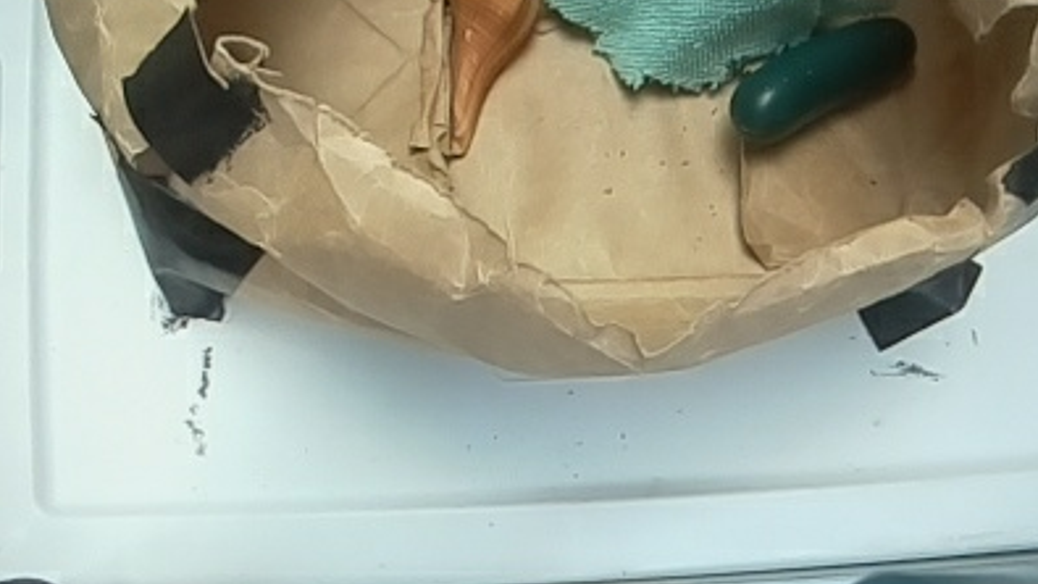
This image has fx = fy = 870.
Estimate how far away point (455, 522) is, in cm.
28.7
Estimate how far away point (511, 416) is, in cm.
28.9
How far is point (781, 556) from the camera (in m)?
0.28
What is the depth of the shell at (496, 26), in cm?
28.6
